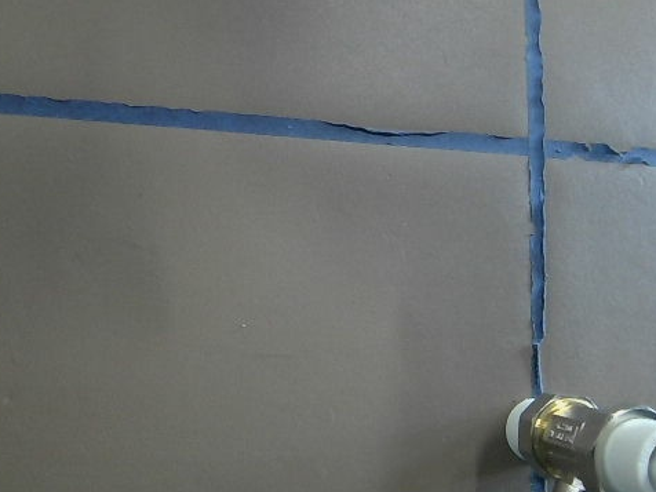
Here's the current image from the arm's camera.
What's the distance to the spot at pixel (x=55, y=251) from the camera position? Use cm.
about 29.1 cm
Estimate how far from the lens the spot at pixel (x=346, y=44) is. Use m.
about 0.339 m
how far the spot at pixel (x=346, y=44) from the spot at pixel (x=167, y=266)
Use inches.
about 5.8 in
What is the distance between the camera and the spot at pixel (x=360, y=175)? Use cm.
about 33.2 cm
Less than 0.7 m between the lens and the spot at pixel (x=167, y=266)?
yes
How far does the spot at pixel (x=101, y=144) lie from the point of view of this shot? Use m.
about 0.303 m
